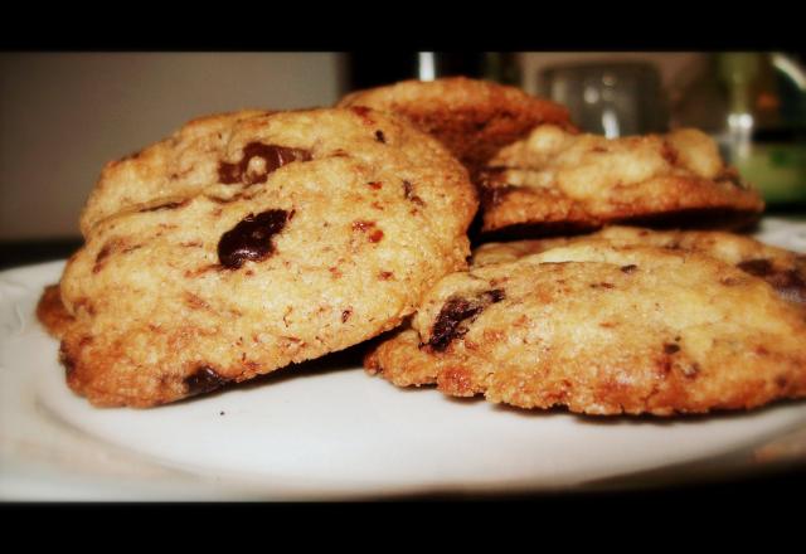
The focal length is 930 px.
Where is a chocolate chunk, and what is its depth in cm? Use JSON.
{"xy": [263, 152], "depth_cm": 17.4}
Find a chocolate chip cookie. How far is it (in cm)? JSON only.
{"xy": [257, 248], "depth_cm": 16.1}
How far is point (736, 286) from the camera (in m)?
0.153
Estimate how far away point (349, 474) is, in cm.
13.2
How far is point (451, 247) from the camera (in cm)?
16.6
